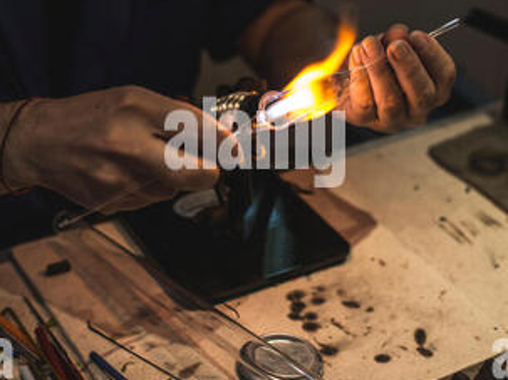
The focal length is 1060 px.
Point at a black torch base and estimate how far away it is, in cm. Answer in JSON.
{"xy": [237, 238], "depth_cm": 89.8}
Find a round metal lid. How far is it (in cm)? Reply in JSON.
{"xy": [279, 364], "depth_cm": 80.4}
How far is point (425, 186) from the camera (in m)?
1.002
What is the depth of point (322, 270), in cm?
90.0
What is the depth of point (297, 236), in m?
0.907
